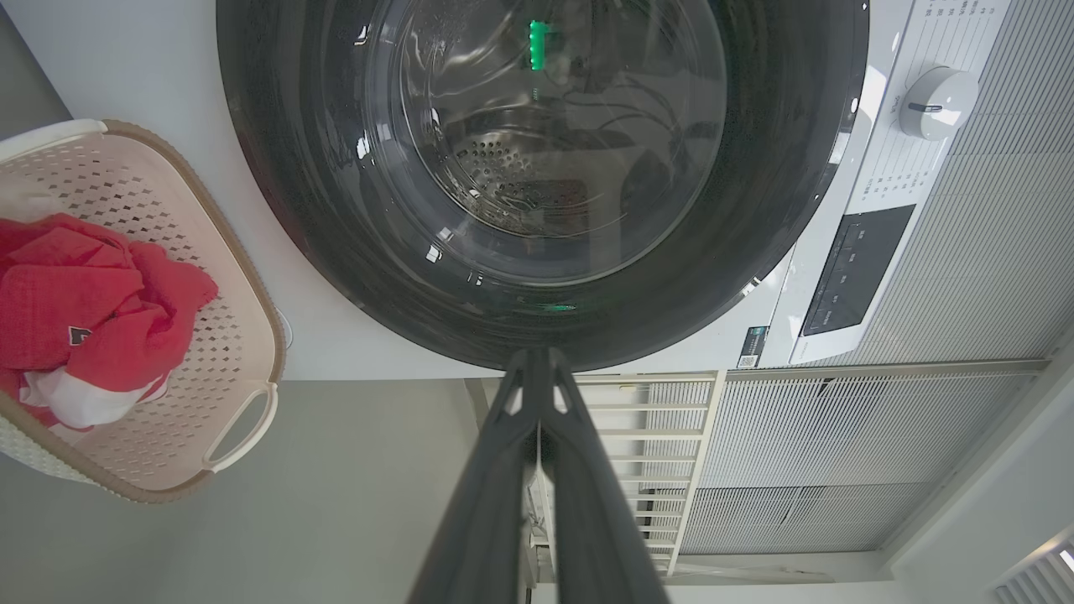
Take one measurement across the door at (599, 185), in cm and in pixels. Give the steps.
Real size ≈ 49.6 cm
Endpoints: (259, 185), (826, 185)
Apparent size = 826 - 259 = 567 px
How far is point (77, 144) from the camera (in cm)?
30.5
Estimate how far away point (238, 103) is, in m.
0.322
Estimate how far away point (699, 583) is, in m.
2.416
